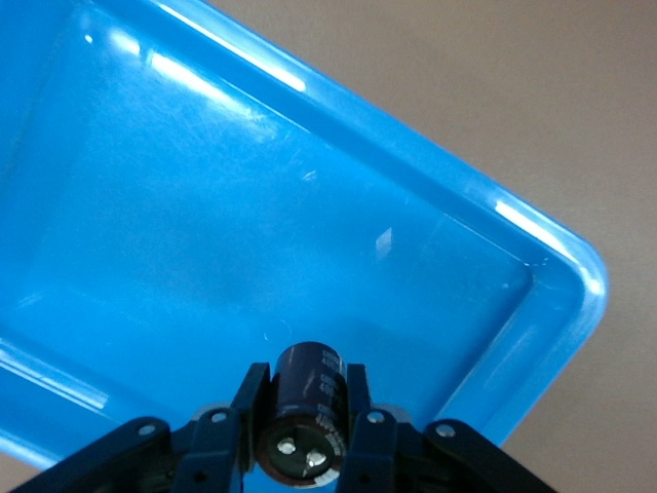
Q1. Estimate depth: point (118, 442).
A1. It's 10.4 cm away.

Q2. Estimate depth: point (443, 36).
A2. It's 19.8 cm away.

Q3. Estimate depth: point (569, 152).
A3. It's 21.1 cm away.

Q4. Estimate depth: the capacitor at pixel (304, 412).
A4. It's 12.6 cm away.

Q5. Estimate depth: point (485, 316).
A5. It's 23.4 cm away.

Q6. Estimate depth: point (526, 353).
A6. It's 21.9 cm away.

